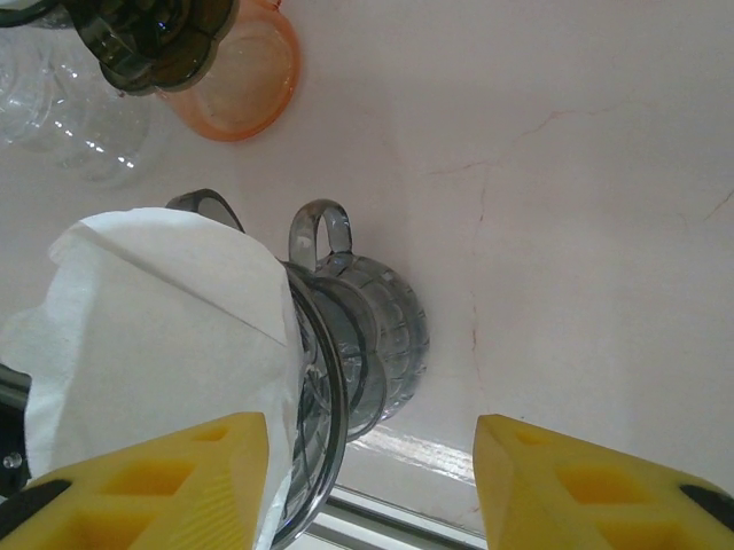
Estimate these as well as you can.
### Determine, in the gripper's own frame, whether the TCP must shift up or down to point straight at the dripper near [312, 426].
Down.

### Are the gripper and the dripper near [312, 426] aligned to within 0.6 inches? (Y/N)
N.

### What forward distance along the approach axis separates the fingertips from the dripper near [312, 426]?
3.2 centimetres forward.

